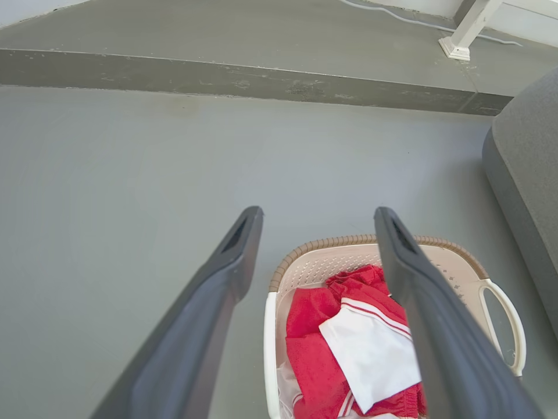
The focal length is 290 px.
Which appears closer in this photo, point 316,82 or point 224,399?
point 224,399

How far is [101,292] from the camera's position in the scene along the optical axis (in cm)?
39.5

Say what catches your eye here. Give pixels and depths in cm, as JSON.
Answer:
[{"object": "white furniture leg", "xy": [456, 46], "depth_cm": 64.5}, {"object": "basket", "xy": [314, 264], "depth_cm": 35.2}]

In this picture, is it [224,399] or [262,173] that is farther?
[262,173]

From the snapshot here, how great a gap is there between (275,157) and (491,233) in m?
0.46

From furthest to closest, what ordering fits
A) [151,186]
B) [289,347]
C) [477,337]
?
[151,186] > [289,347] > [477,337]

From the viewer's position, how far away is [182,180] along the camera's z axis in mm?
483

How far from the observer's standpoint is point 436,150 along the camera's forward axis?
606 mm

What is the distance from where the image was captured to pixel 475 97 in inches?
24.63

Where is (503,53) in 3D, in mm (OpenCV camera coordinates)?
(650, -454, 726)

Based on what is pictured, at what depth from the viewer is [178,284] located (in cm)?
41.3

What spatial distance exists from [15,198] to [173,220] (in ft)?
0.74

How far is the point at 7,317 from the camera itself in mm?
366

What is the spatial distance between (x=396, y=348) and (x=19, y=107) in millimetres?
701

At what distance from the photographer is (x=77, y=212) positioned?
43.5cm

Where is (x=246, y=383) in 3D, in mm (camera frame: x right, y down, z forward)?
(-41, 224, 373)

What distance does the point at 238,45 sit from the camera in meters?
0.54

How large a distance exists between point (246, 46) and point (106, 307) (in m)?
0.50
